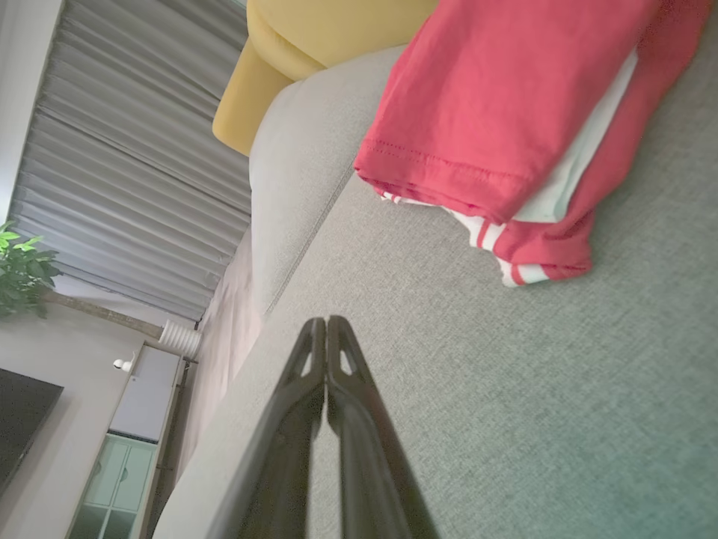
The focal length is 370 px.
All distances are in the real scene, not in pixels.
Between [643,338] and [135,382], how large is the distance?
3.043 m

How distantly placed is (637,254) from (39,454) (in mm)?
3031

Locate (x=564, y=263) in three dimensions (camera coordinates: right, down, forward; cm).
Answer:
(7.6, -0.2, 14.4)

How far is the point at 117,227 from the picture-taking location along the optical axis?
3514 millimetres

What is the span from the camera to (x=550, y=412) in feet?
0.446

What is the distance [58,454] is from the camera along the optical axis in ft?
6.741

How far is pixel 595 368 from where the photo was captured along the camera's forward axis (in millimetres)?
131

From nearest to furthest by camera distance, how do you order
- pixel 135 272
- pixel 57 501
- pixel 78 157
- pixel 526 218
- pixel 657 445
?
1. pixel 657 445
2. pixel 526 218
3. pixel 57 501
4. pixel 78 157
5. pixel 135 272

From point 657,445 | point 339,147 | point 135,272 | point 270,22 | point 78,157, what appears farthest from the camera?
point 135,272

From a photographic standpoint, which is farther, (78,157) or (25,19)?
(78,157)

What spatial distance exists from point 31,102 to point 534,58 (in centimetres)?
414.2

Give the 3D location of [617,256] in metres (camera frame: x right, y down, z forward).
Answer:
(0.093, -0.004, 0.141)

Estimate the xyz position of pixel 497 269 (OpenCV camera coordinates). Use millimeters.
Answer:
(64, 1, 179)

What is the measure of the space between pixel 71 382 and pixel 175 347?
0.811 metres

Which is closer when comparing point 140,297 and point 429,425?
point 429,425

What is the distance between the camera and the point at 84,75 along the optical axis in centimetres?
296.2

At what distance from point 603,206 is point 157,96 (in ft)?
12.637

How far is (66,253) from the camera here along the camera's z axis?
3.475m

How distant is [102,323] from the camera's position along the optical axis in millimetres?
3196

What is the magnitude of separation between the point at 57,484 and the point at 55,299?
5.689 ft

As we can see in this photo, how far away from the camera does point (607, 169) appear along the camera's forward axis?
144 mm

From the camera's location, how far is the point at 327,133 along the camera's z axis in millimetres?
665

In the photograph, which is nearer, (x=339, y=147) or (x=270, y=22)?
(x=339, y=147)
